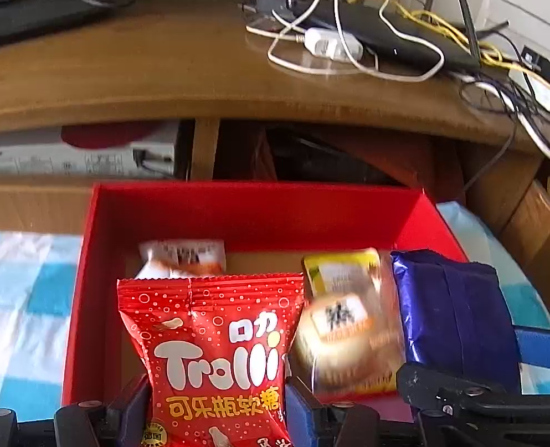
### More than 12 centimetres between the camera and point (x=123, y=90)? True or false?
true

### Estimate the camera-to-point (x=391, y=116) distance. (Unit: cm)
33.9 centimetres

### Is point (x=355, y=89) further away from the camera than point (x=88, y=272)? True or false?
true

